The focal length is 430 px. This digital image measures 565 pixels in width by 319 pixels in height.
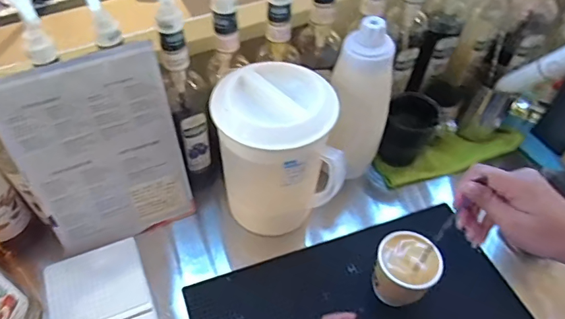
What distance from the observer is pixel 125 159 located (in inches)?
23.14

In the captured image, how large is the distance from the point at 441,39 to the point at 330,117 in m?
0.33

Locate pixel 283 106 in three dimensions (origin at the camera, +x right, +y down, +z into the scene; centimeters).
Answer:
(0.0, -6.5, 54.2)

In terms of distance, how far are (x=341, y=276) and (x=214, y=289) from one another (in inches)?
7.47

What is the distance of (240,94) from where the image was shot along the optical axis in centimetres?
55.4

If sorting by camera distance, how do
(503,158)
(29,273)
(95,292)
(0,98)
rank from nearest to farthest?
(0,98) → (95,292) → (29,273) → (503,158)

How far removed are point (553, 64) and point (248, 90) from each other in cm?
44.7

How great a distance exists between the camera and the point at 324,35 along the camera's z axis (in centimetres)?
66.4

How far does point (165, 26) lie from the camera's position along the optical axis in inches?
20.42

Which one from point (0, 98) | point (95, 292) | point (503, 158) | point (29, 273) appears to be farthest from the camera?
point (503, 158)

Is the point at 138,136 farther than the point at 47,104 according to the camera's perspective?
Yes

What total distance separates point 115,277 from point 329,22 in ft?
1.58

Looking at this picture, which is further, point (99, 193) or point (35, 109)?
point (99, 193)

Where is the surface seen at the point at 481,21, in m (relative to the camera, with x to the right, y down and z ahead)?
(0.342, -0.238, 0.801)

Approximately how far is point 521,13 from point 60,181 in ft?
2.57

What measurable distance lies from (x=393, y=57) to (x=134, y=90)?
1.134 ft

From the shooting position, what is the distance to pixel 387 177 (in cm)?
77.7

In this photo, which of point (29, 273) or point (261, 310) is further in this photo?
point (29, 273)

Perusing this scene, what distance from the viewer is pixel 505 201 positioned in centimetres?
41.6

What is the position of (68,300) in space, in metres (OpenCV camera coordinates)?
(-0.294, 0.193, 0.560)

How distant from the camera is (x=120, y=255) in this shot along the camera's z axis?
61.5cm

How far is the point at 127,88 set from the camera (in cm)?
53.3

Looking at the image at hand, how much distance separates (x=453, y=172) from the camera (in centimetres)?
79.5
